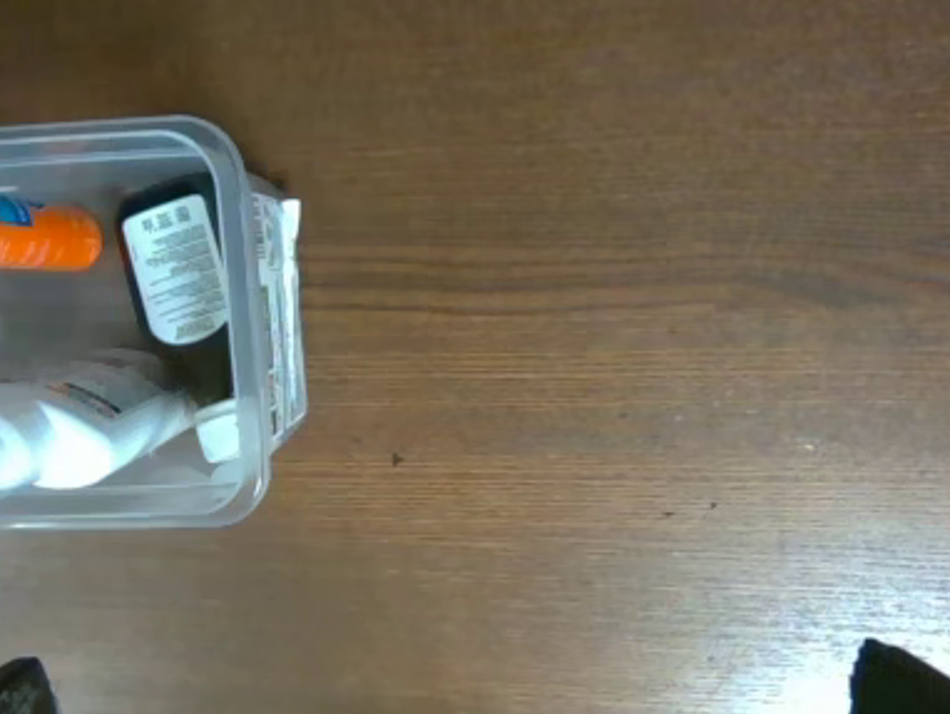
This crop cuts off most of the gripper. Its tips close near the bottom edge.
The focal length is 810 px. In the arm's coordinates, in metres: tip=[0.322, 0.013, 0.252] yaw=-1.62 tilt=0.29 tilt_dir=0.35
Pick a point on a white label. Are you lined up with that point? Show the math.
White label: at (170, 237)
Where the gripper would land: (494, 393)
Offset right in the picture ≈ -0.125 m
Offset up in the picture ≈ 0.065 m
Picture right, in the arm's axes = (cos(yaw), sin(yaw)) = (cos(-1.62), sin(-1.62)) = (-0.049, -0.999)
Picture up, in the arm's axes = (-sin(yaw), cos(yaw)) = (0.999, -0.049)
Move = offset right * picture right + offset up * picture up = -0.125 * (-0.049, -0.999) + 0.065 * (0.999, -0.049) = (0.071, 0.122) m
Target = tip + move = (0.322, 0.013) + (0.071, 0.122) = (0.393, 0.135) m
Distance to move = sqrt(0.071^2 + 0.122^2) = 0.141 m
Lined up (within 0.02 m)? 0.141 >= 0.02, so no
